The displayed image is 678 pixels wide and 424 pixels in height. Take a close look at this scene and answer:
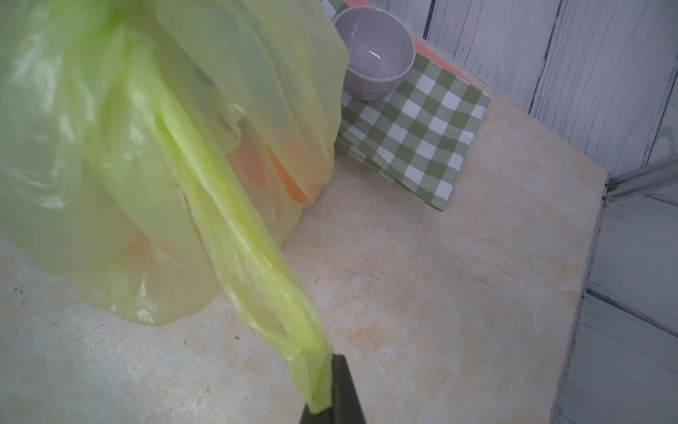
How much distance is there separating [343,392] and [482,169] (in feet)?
1.293

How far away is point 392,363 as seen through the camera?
0.918 feet

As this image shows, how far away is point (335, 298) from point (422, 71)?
0.352 meters

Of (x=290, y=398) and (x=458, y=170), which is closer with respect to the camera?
(x=290, y=398)

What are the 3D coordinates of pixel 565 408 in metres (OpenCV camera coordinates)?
(0.293, 0.216, 0.300)

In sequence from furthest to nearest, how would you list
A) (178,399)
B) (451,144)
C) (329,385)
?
(451,144) > (178,399) > (329,385)

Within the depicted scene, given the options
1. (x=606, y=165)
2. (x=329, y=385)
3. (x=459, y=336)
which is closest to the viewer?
(x=329, y=385)

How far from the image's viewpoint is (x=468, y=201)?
34.9cm

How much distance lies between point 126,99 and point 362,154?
0.273 m

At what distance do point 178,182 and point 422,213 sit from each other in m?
0.315

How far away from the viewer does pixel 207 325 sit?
0.259m

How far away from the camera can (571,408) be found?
30.0cm

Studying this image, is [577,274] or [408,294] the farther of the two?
[577,274]

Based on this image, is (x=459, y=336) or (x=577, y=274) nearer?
(x=459, y=336)

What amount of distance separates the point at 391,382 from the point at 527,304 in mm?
216

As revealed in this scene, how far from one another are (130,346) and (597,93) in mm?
684

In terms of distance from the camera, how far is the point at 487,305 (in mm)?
315

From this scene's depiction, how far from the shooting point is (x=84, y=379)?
0.760 feet

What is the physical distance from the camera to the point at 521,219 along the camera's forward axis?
1.168 ft

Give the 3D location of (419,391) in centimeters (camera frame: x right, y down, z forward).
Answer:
(9.9, 17.9, 27.6)

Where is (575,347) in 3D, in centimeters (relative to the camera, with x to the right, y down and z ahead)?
(32.9, 15.4, 32.2)

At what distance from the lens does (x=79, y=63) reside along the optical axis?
0.204 feet

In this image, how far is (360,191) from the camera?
326mm
